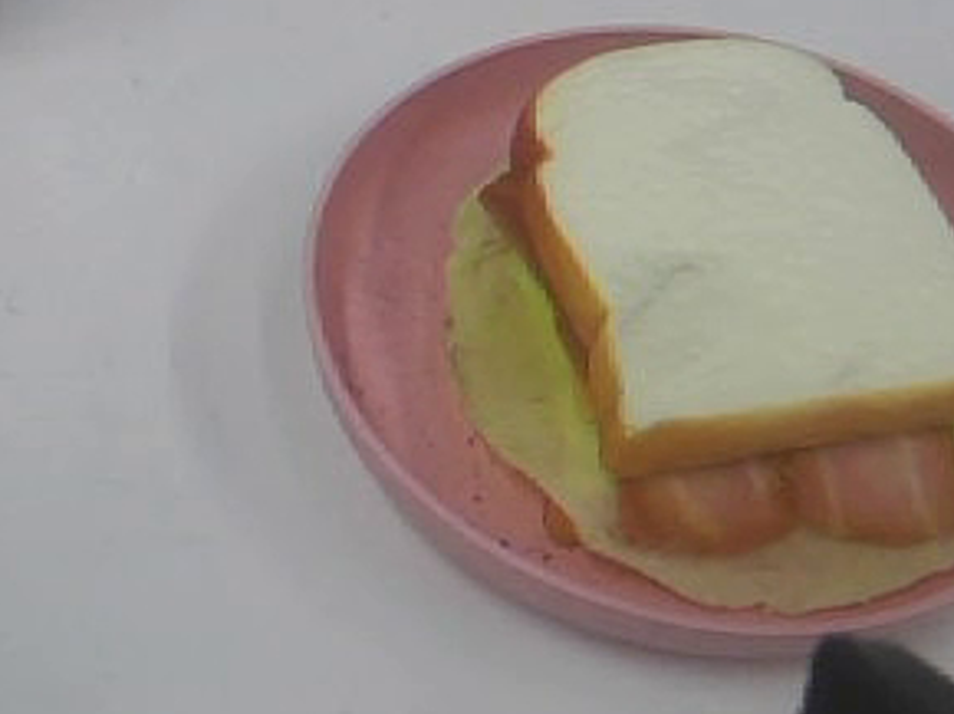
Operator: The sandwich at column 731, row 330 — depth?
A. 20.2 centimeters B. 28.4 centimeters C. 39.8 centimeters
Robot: C
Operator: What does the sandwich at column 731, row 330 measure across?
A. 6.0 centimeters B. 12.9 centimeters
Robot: B
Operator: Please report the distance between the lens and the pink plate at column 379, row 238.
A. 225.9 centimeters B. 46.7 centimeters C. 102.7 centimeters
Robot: B
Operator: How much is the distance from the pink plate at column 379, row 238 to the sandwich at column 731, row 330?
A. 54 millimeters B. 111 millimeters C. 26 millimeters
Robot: B
